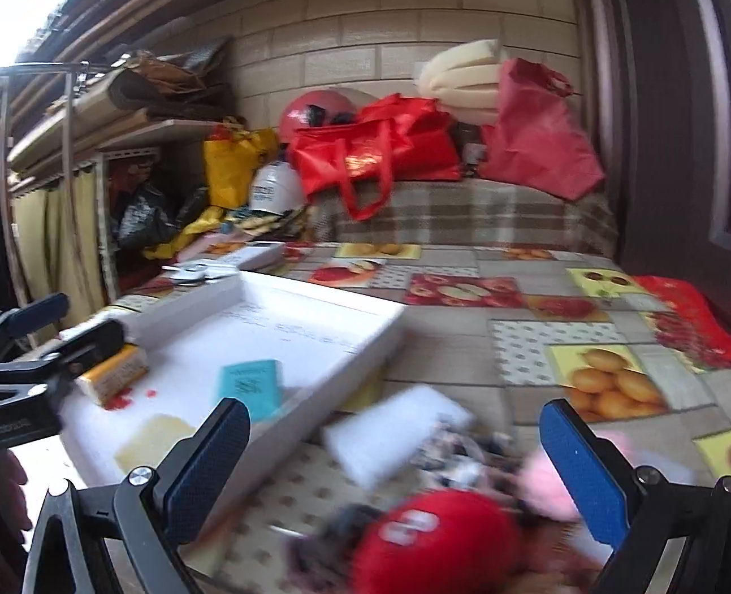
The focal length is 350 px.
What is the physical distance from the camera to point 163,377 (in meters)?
0.288

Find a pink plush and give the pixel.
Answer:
(544, 476)

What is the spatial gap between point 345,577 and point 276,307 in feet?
1.133

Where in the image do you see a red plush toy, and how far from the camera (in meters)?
(438,555), 0.088 meters

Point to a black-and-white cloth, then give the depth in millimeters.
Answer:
(459, 449), 165 millimeters

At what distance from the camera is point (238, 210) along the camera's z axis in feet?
3.276

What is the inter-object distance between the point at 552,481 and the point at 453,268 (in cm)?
45.5

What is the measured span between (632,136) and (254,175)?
103.6 cm

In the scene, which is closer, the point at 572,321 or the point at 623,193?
the point at 572,321

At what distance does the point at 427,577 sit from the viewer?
3.32 inches

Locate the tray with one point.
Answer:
(307, 375)

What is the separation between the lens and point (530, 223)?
69.0cm

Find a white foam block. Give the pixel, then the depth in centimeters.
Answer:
(393,437), 20.3 centimeters

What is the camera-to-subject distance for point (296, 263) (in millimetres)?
621

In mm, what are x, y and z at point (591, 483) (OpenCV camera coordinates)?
(56, 47, 65)

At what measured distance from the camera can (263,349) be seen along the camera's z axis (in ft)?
1.111

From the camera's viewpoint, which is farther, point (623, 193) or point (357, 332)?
point (623, 193)

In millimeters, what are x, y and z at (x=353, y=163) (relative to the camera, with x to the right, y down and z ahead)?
(-32, -306, 761)

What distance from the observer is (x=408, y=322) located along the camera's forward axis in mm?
388

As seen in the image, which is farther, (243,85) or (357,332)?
(243,85)

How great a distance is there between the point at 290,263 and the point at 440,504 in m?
0.555

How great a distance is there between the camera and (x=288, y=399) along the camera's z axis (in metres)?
0.265
